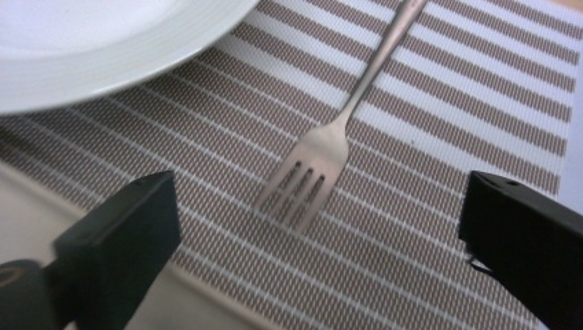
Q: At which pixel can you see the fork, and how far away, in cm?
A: (323, 154), 13 centimeters
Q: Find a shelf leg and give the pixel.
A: not in the image
